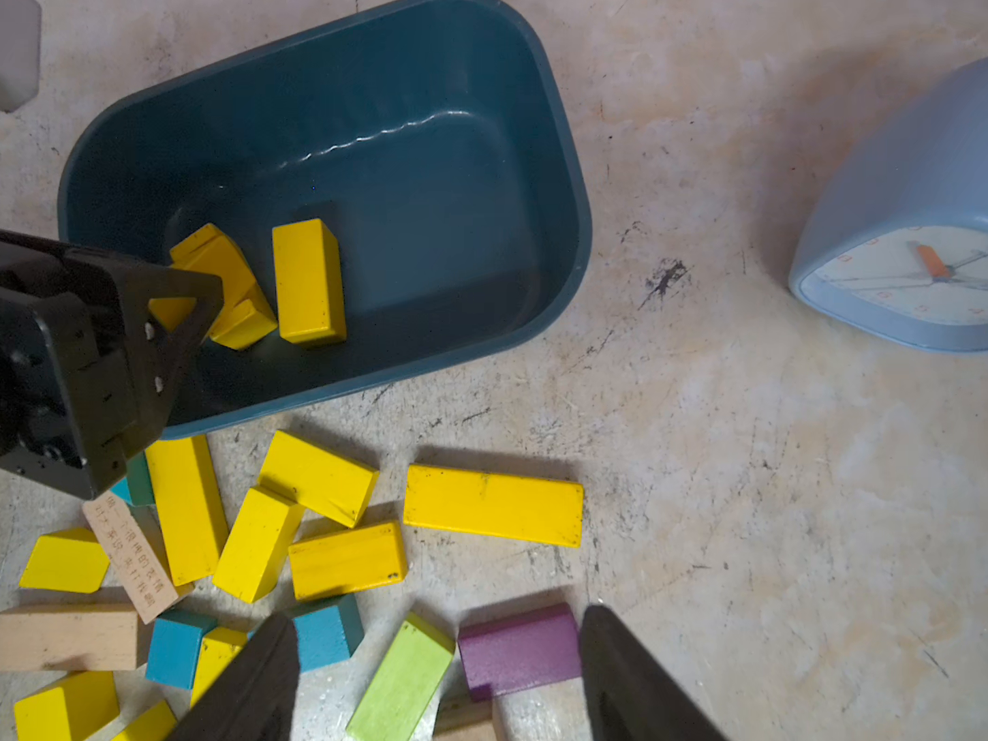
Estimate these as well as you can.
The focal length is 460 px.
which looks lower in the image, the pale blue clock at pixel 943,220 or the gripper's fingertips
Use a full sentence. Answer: In the image, the gripper's fingertips appear lower than the pale blue clock at pixel 943,220.
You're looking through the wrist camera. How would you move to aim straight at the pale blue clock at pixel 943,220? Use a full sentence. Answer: Depth aside, aligning with the pale blue clock at pixel 943,220 needs a move of 0.180 metres to the right and 0.065 metres up.
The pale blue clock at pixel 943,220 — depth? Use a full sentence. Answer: In this image, the depth of the pale blue clock at pixel 943,220 is roughly 0.162 metres.
